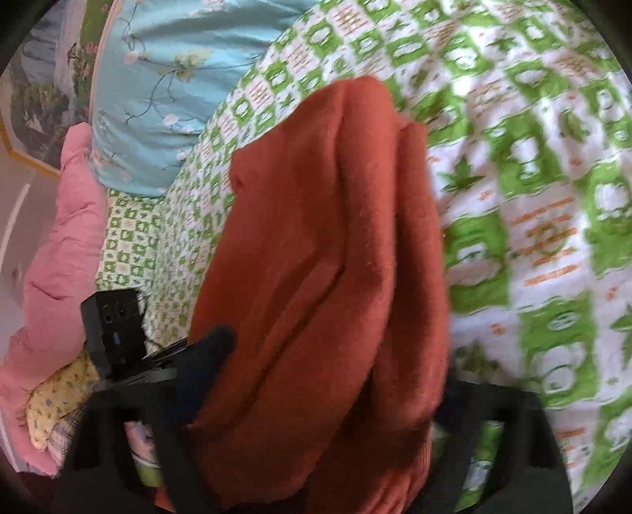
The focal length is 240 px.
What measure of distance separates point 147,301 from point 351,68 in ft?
2.48

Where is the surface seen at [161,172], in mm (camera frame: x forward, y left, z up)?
(527, 409, 236)

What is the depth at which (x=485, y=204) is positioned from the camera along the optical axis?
9.5cm

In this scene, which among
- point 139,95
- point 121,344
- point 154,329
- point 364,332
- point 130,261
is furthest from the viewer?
point 130,261

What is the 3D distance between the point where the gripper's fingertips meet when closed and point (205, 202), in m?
0.35

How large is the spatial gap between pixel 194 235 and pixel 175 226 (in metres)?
0.15

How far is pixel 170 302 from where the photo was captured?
16.93 inches

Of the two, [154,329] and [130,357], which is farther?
[154,329]

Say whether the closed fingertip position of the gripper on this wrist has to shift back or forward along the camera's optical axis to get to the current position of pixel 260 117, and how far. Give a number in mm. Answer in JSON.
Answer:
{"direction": "forward", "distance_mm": 158}

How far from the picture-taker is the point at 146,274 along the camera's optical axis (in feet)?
2.12

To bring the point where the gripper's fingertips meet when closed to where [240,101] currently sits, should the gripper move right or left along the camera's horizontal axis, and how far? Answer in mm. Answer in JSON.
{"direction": "left", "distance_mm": 112}

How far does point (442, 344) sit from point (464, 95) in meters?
0.15

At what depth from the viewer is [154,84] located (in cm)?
27.3

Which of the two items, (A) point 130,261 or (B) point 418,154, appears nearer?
(B) point 418,154

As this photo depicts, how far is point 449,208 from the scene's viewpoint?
0.11 meters

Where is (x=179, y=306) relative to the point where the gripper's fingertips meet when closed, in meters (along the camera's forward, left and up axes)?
(0.249, 0.238, -0.044)

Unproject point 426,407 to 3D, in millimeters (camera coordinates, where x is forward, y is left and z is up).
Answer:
(66, -39, -51)

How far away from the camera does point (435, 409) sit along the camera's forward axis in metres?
0.07

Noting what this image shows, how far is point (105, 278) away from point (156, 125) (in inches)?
20.34

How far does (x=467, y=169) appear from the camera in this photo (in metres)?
0.10

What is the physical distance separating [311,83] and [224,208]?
214mm

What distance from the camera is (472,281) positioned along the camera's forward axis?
0.304ft

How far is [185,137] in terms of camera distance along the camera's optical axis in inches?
16.77

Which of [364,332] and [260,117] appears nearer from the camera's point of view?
[364,332]

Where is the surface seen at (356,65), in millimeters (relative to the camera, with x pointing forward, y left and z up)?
(186, -43, 200)

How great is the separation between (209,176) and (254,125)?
0.444ft

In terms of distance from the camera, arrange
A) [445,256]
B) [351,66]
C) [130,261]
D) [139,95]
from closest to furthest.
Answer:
[445,256] → [351,66] → [139,95] → [130,261]
